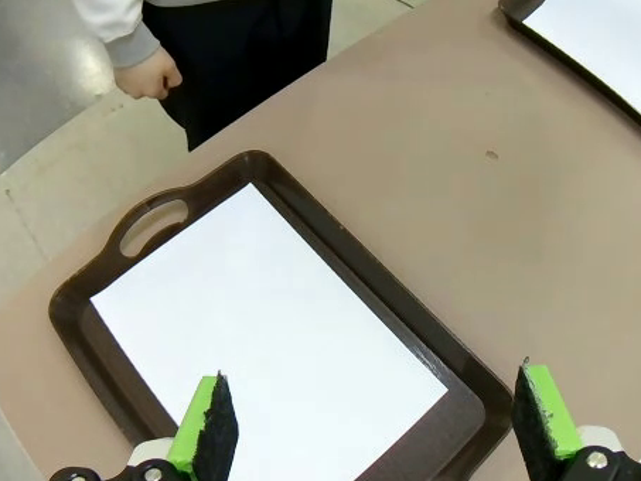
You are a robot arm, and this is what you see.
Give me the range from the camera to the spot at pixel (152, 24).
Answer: approximately 65.7 centimetres
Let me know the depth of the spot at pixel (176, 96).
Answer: approximately 81.4 centimetres
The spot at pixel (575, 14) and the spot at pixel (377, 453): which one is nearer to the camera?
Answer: the spot at pixel (377, 453)
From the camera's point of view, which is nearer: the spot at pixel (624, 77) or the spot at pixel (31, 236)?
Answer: the spot at pixel (624, 77)
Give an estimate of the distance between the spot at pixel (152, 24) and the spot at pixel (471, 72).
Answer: approximately 45.1 centimetres
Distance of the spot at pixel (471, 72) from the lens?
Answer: approximately 64.0 centimetres
